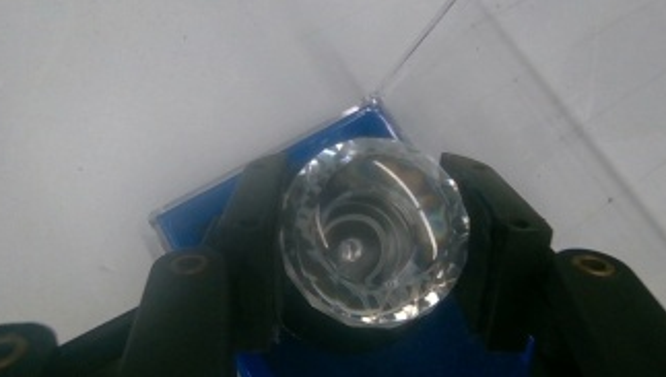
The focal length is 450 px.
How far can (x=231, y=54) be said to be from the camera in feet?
0.57

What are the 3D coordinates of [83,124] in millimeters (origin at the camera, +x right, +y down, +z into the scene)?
(-90, -23, 159)

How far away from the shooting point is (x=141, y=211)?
0.15 meters

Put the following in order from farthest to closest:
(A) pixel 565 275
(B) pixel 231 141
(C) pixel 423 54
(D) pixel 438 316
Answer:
(C) pixel 423 54
(B) pixel 231 141
(D) pixel 438 316
(A) pixel 565 275

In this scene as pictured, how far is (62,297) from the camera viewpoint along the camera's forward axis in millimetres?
142

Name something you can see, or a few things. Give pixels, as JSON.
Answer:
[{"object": "faceted clear knob", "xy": [372, 242]}]

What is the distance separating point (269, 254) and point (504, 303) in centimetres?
4.2

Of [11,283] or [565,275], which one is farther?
[11,283]

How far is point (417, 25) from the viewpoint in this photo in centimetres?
18.9

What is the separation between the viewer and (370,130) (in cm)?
15.4

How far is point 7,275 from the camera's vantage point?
0.465 feet

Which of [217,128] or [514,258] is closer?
[514,258]

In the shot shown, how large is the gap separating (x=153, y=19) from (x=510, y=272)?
16.2cm

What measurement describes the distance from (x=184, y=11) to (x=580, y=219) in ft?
0.57

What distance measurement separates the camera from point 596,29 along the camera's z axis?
200mm

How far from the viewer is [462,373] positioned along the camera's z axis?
0.14 meters

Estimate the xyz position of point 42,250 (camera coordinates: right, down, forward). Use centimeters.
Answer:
(-9.5, 2.0, 14.5)

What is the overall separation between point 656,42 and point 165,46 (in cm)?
21.4
